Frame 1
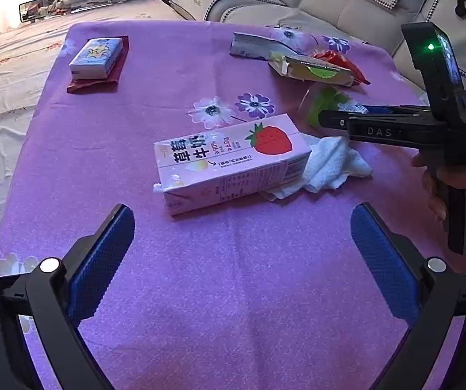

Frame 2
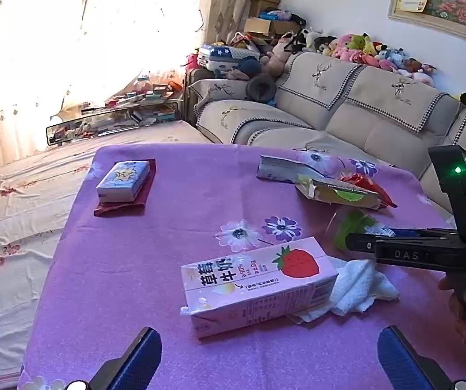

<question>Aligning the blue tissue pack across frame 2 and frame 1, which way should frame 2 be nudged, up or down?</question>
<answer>Up.</answer>
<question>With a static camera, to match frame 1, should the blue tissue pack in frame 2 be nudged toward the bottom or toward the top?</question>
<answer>Toward the top.</answer>
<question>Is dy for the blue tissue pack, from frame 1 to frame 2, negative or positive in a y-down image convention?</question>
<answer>Positive.</answer>
